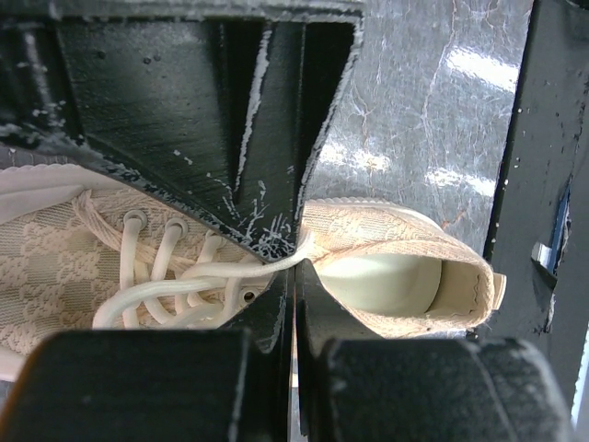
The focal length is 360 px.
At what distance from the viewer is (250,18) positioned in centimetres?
6.3

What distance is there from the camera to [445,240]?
0.502 feet

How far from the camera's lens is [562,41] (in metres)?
0.272

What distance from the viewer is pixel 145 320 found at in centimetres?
14.2

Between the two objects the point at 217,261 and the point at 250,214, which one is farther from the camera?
the point at 217,261

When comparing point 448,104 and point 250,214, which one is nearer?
point 250,214

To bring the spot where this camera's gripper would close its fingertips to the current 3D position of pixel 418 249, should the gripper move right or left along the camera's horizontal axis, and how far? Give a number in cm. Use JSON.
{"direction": "right", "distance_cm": 4.9}

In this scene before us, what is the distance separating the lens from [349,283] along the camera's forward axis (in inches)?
7.09

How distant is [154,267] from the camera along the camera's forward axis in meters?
0.139

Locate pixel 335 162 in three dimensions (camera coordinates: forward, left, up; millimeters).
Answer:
(221, -22, 37)

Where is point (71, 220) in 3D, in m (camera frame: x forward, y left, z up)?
(0.138, 0.088, 0.001)

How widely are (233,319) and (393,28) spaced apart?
216mm

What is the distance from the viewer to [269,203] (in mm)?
103

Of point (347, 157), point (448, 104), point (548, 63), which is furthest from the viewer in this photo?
point (548, 63)

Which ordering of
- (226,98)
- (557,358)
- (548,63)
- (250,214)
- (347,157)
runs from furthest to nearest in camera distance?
1. (557,358)
2. (548,63)
3. (347,157)
4. (250,214)
5. (226,98)

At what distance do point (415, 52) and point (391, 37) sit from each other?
0.020 m

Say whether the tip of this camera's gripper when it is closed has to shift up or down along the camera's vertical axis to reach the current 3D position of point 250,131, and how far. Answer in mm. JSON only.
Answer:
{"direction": "up", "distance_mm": 39}

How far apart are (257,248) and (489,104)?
0.742 feet

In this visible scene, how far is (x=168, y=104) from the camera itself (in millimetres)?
69

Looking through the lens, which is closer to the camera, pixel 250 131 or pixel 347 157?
pixel 250 131

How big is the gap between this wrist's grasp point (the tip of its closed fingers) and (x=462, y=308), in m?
0.080

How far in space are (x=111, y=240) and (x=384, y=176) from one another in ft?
0.533

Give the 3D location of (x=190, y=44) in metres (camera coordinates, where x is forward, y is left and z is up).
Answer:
(0.064, 0.020, 0.032)

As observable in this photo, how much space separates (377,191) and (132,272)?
0.504ft

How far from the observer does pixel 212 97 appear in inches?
2.86

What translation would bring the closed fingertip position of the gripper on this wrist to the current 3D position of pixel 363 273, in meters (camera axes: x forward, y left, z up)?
(0.034, -0.034, -0.008)
